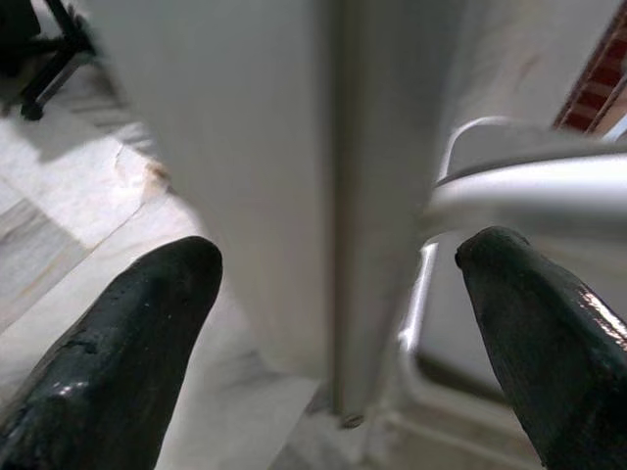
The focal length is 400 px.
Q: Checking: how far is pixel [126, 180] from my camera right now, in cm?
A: 101.7 centimetres
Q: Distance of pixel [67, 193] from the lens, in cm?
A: 101.0 centimetres
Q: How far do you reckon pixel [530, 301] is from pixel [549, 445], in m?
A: 0.025 metres
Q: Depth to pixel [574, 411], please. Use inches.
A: 2.4 inches
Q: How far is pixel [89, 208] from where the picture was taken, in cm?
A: 97.5 centimetres
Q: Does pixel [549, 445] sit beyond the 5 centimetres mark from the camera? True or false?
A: true
